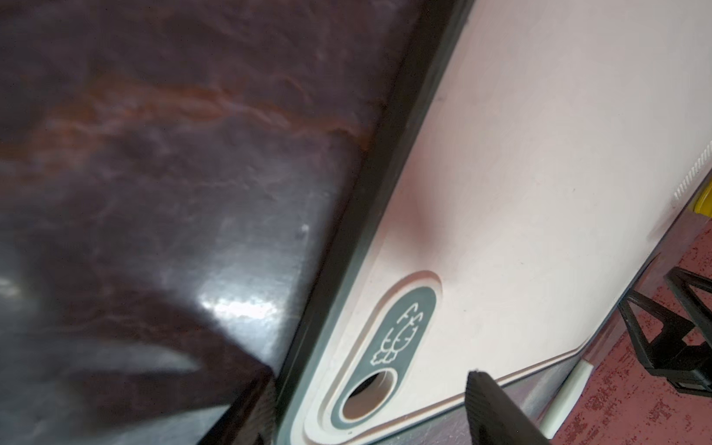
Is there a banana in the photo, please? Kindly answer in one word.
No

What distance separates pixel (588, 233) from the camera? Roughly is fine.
about 169mm

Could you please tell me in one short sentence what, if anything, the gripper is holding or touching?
The gripper doesn't appear to be holding anything, though its dark fingers are near the edge of a white board.

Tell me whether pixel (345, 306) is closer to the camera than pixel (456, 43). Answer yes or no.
no

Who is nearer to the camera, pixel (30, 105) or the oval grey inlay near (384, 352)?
pixel (30, 105)

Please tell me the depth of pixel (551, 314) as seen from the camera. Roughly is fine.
about 220mm

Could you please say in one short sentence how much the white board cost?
I'm sorry, but the photo can't tell us what the board cost.

